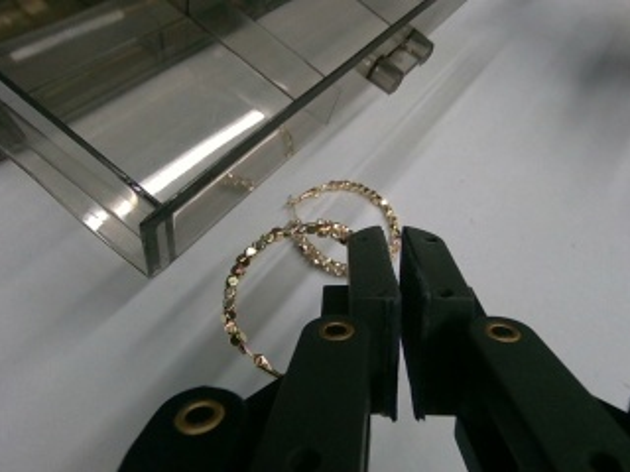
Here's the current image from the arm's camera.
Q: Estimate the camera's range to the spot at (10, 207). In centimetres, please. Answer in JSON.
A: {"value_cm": 15.3}
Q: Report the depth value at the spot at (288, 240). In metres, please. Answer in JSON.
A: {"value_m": 0.164}
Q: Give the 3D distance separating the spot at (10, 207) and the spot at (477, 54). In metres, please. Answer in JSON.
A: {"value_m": 0.244}
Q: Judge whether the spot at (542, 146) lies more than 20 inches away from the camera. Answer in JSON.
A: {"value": false}
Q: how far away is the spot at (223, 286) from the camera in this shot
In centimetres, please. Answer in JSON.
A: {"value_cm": 15.1}
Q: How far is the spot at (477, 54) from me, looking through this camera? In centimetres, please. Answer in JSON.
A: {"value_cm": 24.9}
